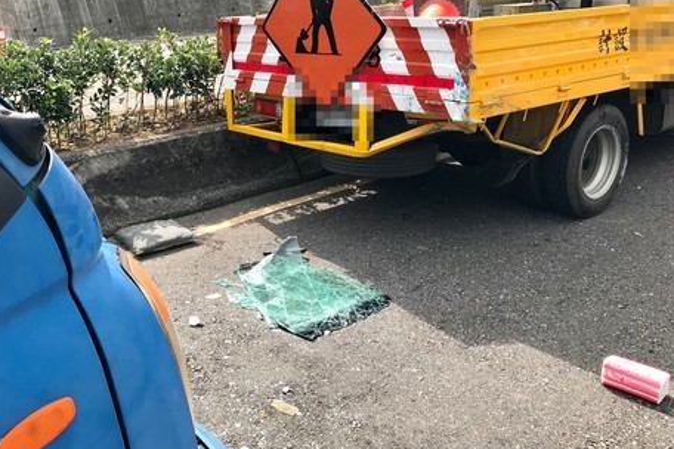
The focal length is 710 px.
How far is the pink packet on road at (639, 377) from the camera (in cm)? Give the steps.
Edges: (601, 367), (668, 391)
Actual size ~ 29.1 cm
Size in the image = sqrt((668 - 601)**2 + (391 - 367)**2) = 71 px
Distance from the camera = focal length * actual size / size in the image = 710 * 29.1 / 71 = 291.0 cm
